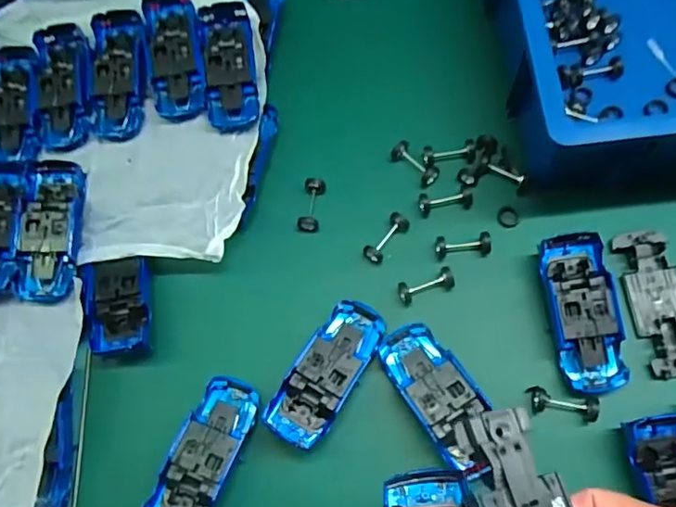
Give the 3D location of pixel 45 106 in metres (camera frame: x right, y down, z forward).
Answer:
(-0.307, -0.154, 0.586)

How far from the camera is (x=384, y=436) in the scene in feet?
1.537

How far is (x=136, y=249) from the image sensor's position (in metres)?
0.504

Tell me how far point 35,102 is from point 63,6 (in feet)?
0.493

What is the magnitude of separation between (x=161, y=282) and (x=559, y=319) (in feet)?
1.175

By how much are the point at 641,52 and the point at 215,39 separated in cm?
43.6

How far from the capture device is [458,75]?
0.614 meters

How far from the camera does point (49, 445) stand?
44.7cm

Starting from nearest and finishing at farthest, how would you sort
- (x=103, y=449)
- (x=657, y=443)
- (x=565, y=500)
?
(x=565, y=500)
(x=657, y=443)
(x=103, y=449)

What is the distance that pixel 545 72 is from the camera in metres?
0.457

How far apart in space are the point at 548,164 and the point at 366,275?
7.87 inches

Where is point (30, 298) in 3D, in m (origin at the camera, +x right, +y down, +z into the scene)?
(-0.285, 0.042, 0.508)

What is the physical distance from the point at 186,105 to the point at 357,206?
0.666 feet

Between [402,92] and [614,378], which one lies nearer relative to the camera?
[614,378]

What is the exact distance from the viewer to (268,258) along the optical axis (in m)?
0.537

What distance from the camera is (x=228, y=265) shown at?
536mm

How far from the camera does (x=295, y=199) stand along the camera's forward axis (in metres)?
0.542

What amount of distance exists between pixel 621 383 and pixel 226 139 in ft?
1.367

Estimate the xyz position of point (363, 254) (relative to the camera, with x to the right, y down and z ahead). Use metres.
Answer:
(0.024, 0.001, 0.526)

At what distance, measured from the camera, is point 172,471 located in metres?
0.438

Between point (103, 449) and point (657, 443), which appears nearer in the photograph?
point (657, 443)

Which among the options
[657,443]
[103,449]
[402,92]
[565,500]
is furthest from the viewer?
[402,92]

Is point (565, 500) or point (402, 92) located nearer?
point (565, 500)
